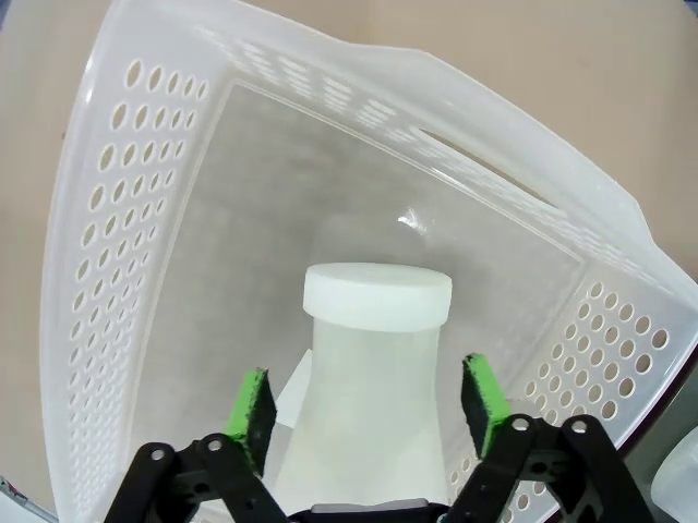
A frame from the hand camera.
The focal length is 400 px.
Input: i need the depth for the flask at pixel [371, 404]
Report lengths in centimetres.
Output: around 12.3 centimetres
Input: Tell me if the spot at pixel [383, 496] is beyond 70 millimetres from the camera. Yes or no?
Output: yes
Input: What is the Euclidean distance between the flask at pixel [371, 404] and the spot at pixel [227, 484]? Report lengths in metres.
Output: around 0.055 metres
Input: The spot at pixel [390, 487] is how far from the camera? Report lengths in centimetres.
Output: around 12.8 centimetres
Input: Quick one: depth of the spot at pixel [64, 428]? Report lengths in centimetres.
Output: around 11.9 centimetres
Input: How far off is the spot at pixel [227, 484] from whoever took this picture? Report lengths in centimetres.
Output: around 8.2 centimetres
